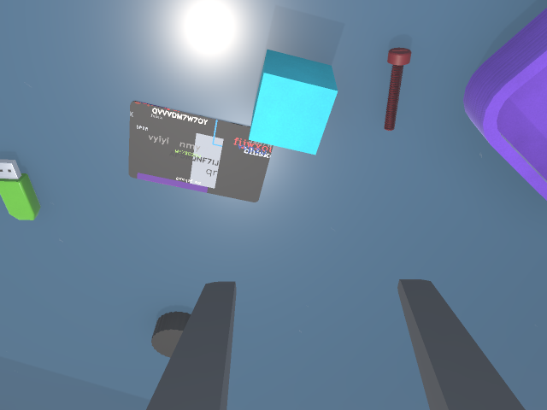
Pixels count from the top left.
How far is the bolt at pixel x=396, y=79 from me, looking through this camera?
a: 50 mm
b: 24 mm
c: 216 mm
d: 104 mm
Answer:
c
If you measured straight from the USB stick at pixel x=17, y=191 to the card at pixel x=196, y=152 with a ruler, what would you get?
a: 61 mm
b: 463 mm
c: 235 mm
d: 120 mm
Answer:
d
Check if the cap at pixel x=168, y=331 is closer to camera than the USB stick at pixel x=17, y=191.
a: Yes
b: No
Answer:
b
